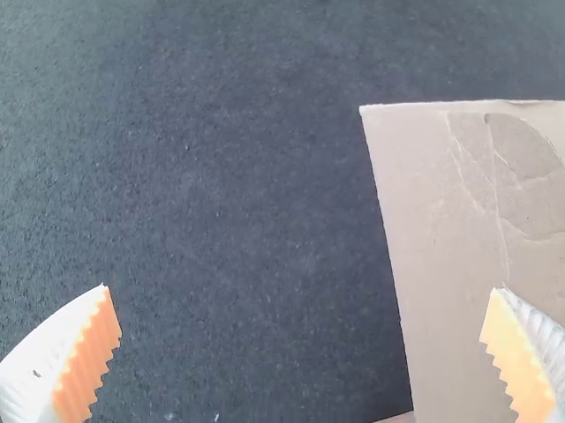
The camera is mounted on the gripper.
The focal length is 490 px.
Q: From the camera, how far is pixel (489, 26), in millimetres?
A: 375 millimetres
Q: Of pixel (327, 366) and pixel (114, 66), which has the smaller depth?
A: Pixel (327, 366)
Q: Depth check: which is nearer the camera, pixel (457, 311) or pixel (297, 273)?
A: Pixel (457, 311)
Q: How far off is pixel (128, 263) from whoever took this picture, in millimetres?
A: 258 millimetres
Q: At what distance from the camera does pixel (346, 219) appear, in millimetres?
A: 285 millimetres
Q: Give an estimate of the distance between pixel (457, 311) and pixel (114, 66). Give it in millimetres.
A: 276 millimetres
